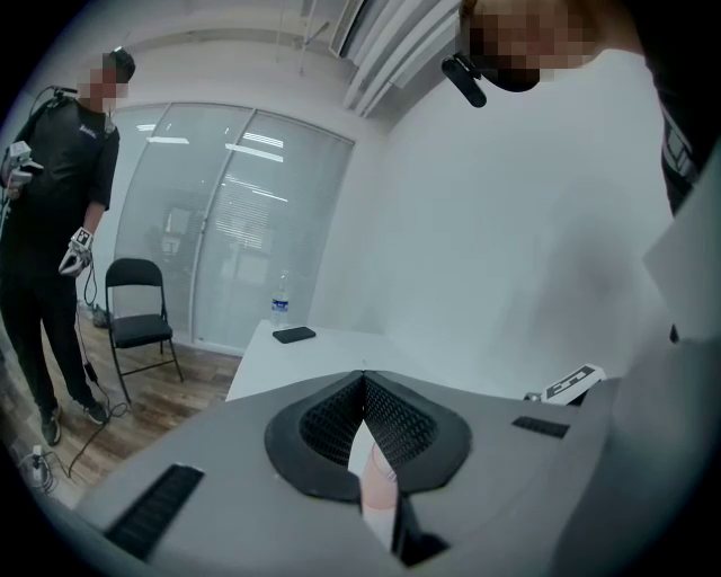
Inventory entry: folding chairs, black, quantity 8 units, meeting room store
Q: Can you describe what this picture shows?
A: A wide-angle view from a gripper shows a white-walled room with a person in dark clothes standing near a folding chair, another person leaning in at the top right, and a white table with a bottle and a dark phone.
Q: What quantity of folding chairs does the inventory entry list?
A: 8 units
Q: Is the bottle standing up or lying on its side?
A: The bottle is standing upright.
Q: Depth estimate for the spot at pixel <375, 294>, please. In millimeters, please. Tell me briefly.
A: Around 1103 mm.
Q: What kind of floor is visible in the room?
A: A wood-look floor
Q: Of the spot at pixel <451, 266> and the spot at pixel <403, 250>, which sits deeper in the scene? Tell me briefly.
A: Farther: the spot at pixel <403, 250>
